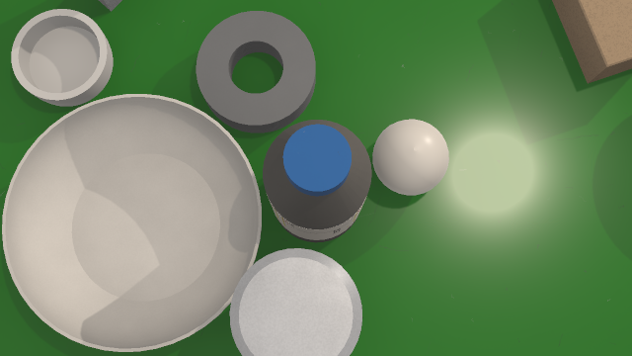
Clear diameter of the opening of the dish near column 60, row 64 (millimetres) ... 48
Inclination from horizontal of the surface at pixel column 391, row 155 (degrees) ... 38
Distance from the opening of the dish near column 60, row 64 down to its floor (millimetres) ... 15
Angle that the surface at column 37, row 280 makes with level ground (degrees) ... 58
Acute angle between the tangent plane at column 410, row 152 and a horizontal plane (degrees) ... 9
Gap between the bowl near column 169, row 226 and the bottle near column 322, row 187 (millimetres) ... 5
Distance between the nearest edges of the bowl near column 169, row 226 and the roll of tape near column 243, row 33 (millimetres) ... 11
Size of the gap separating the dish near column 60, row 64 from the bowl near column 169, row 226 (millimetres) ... 19
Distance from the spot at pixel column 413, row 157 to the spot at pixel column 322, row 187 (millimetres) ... 91
